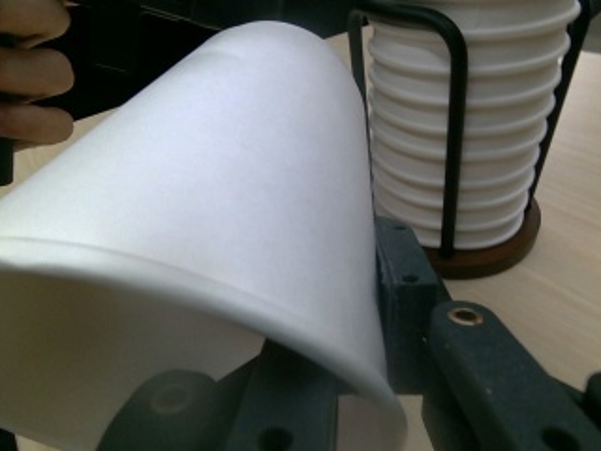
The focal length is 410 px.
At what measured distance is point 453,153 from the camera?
0.17 meters

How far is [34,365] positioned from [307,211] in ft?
0.26

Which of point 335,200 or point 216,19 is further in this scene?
point 216,19

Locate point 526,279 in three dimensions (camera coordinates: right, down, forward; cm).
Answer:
(11.7, 2.8, 20.3)

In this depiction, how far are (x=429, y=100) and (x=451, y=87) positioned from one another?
1.3cm

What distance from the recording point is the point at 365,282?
7.8cm

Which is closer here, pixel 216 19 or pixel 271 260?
pixel 271 260

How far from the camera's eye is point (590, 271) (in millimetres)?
202

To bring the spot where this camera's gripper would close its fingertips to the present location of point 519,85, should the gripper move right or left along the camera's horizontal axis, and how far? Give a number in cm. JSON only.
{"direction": "right", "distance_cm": 7.1}

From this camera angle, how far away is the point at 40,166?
38.0 centimetres

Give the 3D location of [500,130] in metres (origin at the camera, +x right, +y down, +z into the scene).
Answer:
(0.085, -0.040, 0.167)

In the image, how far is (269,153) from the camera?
7.6cm

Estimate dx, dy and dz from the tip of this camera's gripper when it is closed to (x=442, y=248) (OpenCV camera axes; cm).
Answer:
(5.7, 0.6, 9.4)

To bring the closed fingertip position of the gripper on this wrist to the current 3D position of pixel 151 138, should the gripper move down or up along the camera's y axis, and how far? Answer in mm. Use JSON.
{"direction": "up", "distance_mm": 21}

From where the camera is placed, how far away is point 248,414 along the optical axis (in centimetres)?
5.3

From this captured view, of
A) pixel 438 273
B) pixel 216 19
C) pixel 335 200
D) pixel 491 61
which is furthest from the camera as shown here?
pixel 438 273

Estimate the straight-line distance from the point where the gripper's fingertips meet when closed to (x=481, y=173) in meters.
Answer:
0.10

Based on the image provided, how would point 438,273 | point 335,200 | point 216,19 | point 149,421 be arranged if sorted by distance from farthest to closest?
point 438,273 → point 216,19 → point 335,200 → point 149,421

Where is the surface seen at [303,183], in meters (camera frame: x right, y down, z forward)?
(0.001, -0.008, 0.077)

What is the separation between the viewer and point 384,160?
20.7cm

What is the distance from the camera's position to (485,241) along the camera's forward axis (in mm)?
205

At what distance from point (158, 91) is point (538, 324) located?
185mm

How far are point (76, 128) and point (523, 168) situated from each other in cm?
43.2

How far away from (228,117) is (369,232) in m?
0.04

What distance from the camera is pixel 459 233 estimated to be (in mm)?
203

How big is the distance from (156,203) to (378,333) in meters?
0.04

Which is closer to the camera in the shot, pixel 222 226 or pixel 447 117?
pixel 222 226
